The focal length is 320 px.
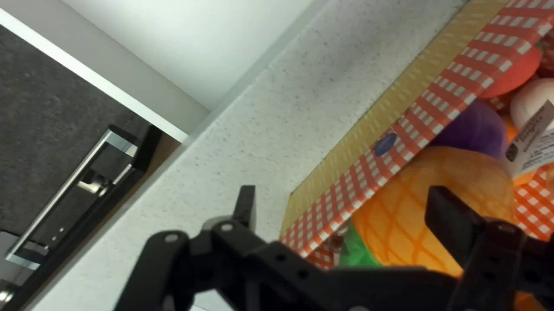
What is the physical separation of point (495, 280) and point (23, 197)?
1.65 metres

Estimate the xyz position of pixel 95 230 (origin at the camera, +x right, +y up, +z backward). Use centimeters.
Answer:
(-27.3, -11.1, -47.3)

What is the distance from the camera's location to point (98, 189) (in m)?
0.54

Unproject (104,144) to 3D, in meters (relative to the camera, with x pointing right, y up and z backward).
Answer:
(-0.318, 0.021, -0.582)

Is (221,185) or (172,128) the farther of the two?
(172,128)

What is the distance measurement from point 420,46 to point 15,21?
33.3cm

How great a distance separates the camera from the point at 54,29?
298 millimetres

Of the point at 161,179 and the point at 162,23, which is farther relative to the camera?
the point at 162,23

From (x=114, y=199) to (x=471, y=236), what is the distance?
1.522ft

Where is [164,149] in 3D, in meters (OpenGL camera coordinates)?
(-0.150, 0.009, -0.417)

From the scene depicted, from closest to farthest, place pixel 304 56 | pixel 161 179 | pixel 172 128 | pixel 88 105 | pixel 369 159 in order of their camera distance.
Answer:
pixel 369 159, pixel 304 56, pixel 161 179, pixel 172 128, pixel 88 105

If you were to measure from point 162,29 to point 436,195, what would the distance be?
0.34m

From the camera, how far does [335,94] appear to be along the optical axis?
0.845 feet

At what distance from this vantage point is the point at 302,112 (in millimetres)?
262

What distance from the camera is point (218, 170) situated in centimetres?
28.3

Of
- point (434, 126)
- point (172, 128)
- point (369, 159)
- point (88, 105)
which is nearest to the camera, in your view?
point (434, 126)

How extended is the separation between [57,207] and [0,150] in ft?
2.88

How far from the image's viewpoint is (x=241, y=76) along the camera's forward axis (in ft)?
1.32

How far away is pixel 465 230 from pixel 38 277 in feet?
2.21

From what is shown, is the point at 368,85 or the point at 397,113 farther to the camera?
the point at 368,85

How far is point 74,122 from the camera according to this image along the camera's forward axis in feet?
3.78

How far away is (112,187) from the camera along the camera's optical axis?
0.46 metres

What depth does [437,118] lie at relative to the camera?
0.17m
